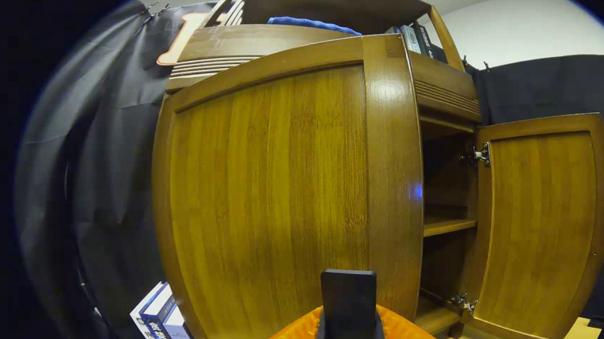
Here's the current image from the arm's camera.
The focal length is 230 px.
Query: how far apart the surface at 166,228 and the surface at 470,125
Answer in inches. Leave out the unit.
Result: 20.6
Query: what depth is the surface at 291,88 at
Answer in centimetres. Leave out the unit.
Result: 16.3
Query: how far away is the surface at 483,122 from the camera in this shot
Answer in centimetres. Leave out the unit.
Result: 34.2
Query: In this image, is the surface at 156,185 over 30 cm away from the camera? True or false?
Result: false
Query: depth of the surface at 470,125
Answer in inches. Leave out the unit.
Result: 13.7
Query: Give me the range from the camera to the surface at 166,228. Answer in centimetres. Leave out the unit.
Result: 21.1
